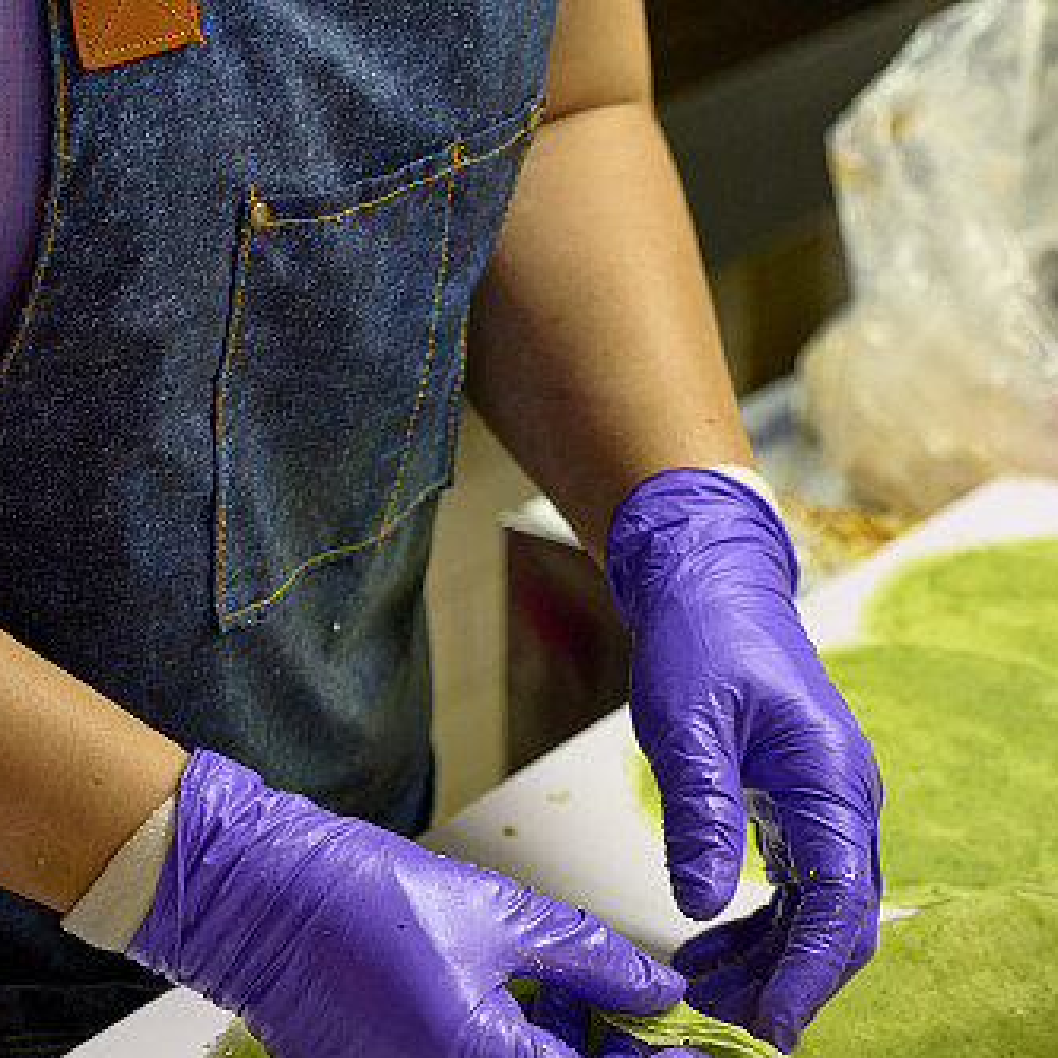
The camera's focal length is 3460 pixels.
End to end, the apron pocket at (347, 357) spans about 21.0 centimetres.
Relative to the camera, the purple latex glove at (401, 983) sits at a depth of 104.7 centimetres.
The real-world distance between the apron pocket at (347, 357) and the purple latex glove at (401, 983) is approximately 26.2 centimetres.
